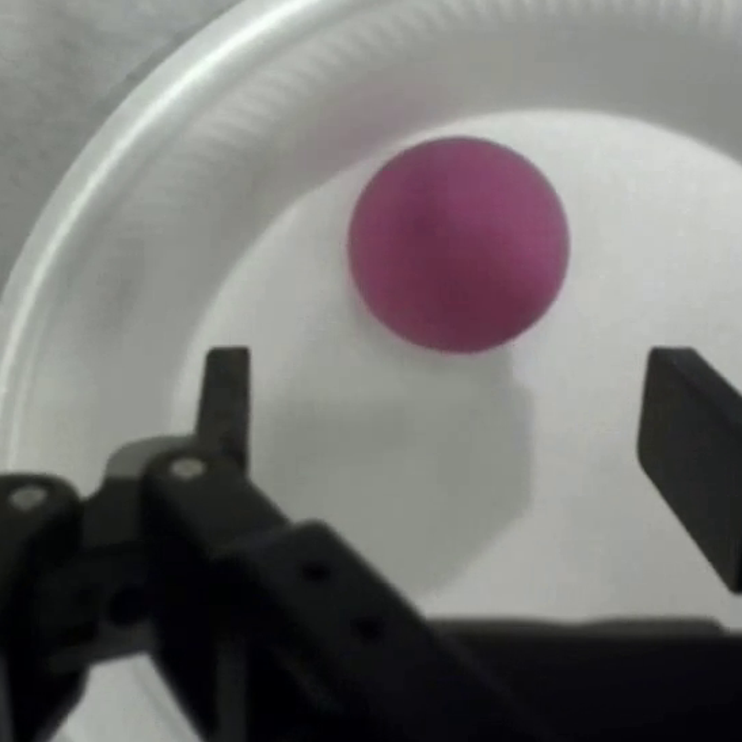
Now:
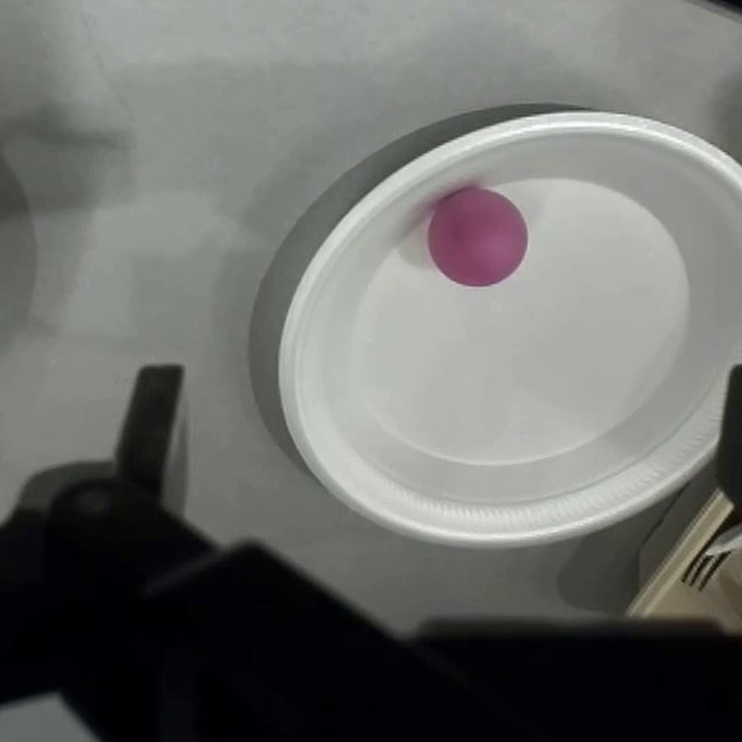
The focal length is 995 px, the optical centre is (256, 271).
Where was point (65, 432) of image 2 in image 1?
out of view
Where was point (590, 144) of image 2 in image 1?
[710, 6]
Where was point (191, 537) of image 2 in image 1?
on the gripper
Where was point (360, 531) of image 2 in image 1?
out of view
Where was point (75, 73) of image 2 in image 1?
out of view
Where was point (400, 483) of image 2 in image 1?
out of view
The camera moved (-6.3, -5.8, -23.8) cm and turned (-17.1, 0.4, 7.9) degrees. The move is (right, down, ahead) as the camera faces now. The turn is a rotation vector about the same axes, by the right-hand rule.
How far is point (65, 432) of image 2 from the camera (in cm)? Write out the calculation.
Same point in image 1: out of view, so can't triangulate
Depth by eye ≈ 47.0 cm
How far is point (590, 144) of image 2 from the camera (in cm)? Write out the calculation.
Same point in image 1: (710, 6)
Lens distortion: small
With the camera's turn undone = (710, 6) rotated by (17.1, -0.4, -7.9) degrees = (700, -422)
Shift in y = -422 - 144 = -566 px
Pixels from centre = -422 - 271 = -693 px
Depth = (focal length × move down - pixels from centre × move ahead) / shift = (995 × (-5.8) - (-693) × (-23.8)) / (-566) = (-5771 - 16493.4) / (-566) = -22264.4 / (-566) = 39.3 cm
